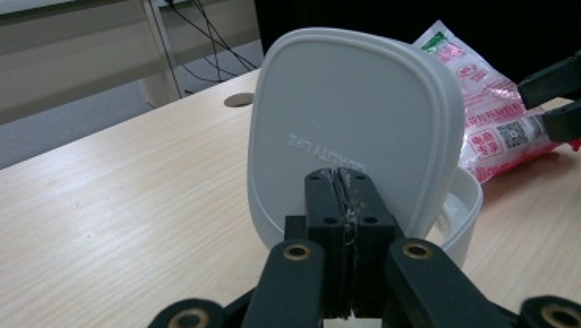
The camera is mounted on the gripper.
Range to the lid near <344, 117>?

It's about 11cm away.

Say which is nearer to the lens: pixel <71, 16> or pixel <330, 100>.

Closer: pixel <330, 100>

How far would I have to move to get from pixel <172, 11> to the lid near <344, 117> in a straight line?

Around 165cm, point to point.

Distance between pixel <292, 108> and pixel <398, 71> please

Somewhere around 5cm.

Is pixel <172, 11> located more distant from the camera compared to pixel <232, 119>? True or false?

true

